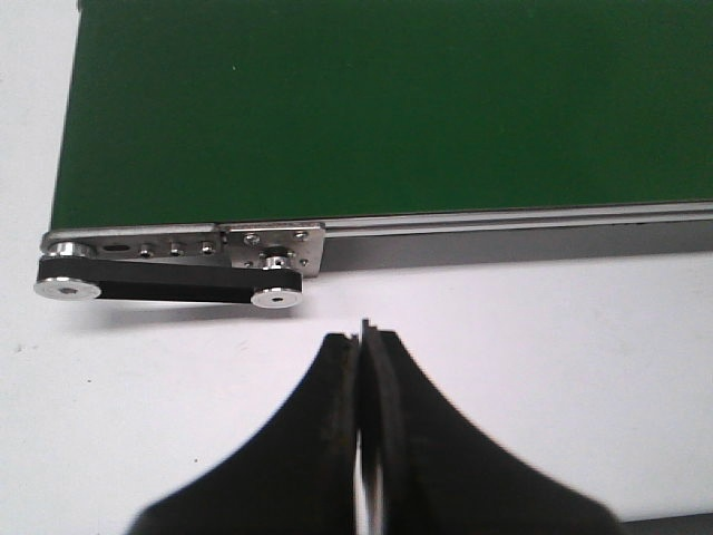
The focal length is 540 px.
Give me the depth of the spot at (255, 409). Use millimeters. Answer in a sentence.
The depth of the spot at (255, 409) is 299 millimeters.
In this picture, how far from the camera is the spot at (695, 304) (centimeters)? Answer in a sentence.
The depth of the spot at (695, 304) is 35.4 centimeters.
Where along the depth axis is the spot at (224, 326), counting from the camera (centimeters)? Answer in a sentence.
From the viewpoint of this photo, the spot at (224, 326) is 31.7 centimeters away.
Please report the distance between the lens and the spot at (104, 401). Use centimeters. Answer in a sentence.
Seen from the camera, the spot at (104, 401) lies at a depth of 29.3 centimeters.
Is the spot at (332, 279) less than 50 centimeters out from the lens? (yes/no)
Yes
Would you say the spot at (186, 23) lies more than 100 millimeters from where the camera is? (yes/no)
Yes
